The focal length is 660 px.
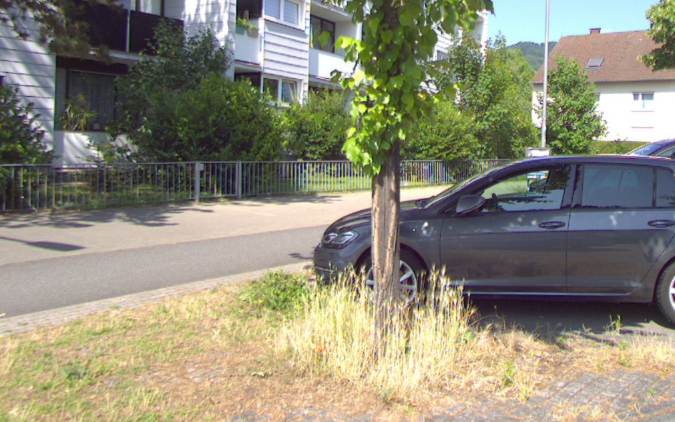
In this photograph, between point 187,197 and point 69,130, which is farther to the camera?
point 69,130

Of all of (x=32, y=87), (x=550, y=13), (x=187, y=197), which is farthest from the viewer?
(x=550, y=13)

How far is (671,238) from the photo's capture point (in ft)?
18.2

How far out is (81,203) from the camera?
12549mm

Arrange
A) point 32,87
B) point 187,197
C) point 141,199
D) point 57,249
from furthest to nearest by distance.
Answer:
point 32,87 > point 187,197 > point 141,199 > point 57,249

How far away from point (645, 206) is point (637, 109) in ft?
173

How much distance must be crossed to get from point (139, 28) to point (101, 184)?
5.63 metres

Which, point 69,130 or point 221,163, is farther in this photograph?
point 69,130

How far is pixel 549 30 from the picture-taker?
1915cm

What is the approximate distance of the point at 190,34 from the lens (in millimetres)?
19755

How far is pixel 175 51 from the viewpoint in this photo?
16375 mm

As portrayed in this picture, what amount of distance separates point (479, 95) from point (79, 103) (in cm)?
1319

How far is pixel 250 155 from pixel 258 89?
5.16ft

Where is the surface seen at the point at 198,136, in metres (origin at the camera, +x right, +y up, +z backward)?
(-2.98, 1.56, -14.31)

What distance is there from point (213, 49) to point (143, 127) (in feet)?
10.3

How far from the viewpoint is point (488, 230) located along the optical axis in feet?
19.1

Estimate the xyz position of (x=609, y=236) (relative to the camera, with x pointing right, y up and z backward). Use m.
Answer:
(2.33, -0.21, -5.64)

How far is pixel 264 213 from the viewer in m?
12.3

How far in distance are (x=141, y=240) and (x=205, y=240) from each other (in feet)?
2.74

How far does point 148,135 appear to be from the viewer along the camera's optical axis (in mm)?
14693

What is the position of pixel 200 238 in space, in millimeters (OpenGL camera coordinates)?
(-1911, -360, -9458)

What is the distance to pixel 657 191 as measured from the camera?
222 inches

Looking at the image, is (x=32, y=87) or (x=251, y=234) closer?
(x=251, y=234)
